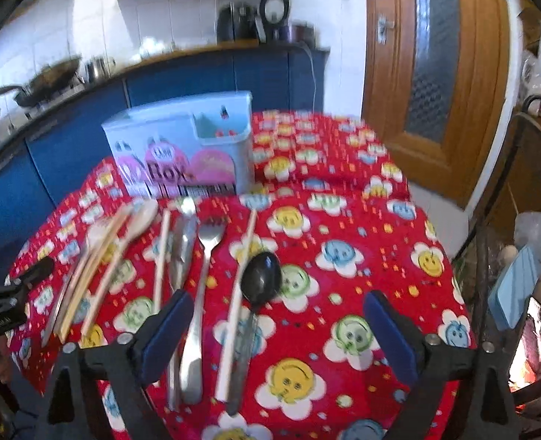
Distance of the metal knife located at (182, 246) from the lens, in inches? Roughly 7.8 in from the viewpoint.
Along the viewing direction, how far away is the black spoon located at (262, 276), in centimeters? I'd estimate 15.6 cm.
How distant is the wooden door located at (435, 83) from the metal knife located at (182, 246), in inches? approx 56.4 in
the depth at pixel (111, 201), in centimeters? Maybe 27.9 cm.
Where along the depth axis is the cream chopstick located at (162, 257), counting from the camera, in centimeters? It's roughly 18.5 cm from the lens.
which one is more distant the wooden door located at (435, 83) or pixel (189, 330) My answer is the wooden door located at (435, 83).
